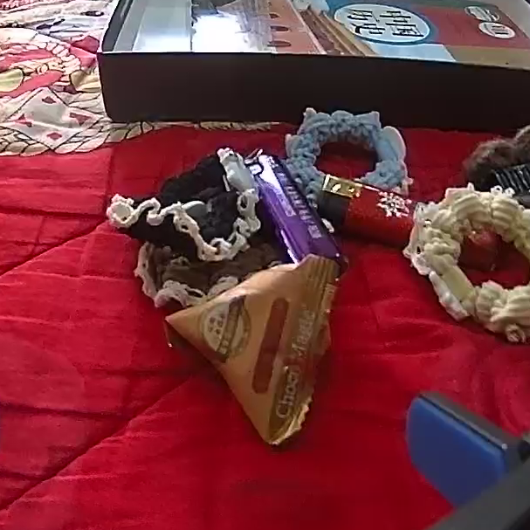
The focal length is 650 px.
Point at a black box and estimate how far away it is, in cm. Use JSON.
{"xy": [154, 82], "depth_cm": 33.6}
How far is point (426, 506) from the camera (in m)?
0.175
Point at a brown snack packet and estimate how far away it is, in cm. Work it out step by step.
Position in the image: (266, 330)
Edge pixels: (225, 380), (335, 284)
Span in pixels = √((335 − 225)² + (380 − 284)²) = 146 px
Real span ≈ 4.6 cm
Distance = focal length × real span ÷ span in pixels = 650 × 4.6 ÷ 146 = 20.5 cm
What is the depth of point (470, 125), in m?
0.344
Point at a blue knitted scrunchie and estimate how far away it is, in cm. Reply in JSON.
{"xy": [320, 129], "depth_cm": 31.0}
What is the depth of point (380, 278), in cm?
25.3
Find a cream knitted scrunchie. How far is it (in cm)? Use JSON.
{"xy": [523, 310], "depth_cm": 21.6}
